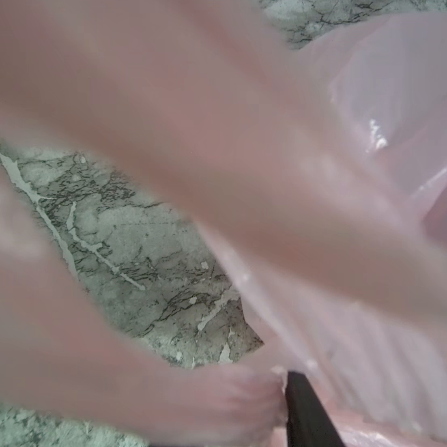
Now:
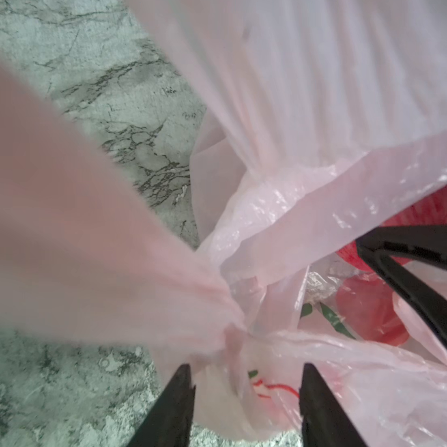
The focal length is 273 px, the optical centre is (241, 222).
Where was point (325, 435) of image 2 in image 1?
on the gripper
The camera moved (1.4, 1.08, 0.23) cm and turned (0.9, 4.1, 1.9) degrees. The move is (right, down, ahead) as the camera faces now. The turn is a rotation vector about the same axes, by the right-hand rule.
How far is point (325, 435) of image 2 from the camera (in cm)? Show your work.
Match in image 1: it moves with the camera, so can't triangulate
Depth by eye ~ 6.4 cm
